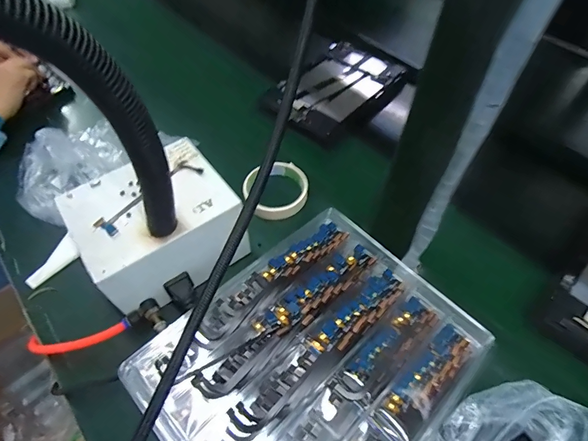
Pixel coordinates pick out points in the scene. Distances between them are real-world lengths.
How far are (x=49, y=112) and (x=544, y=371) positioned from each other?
0.815 m

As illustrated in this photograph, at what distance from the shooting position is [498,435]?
0.988 ft

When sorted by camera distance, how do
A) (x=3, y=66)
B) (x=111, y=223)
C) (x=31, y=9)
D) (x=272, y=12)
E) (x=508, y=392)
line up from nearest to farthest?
(x=508, y=392)
(x=111, y=223)
(x=3, y=66)
(x=31, y=9)
(x=272, y=12)

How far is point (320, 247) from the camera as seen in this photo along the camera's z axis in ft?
1.335

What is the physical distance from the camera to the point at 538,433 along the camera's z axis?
0.332 m

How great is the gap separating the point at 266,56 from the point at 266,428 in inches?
51.04

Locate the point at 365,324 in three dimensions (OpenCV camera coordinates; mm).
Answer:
(70, 101, 357)

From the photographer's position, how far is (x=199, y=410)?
0.305 meters

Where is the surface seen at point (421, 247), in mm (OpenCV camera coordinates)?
(131, 28, 379)

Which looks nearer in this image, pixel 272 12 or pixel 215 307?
pixel 215 307

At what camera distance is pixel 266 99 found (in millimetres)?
648

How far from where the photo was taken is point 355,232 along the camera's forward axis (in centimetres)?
42.3

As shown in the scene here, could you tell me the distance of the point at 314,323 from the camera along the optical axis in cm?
35.2

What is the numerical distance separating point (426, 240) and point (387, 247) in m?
0.057

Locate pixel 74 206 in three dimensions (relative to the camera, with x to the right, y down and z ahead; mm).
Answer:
(-230, -15, 386)

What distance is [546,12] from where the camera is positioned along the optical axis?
0.200 meters

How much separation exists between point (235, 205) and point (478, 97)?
0.790 feet

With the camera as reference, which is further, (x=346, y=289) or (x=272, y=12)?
(x=272, y=12)

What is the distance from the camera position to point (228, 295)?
1.213ft

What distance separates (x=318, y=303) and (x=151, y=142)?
212 mm

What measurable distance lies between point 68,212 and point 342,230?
292 millimetres

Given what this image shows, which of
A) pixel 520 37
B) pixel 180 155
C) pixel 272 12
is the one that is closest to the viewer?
pixel 520 37

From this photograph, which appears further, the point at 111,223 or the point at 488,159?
the point at 488,159
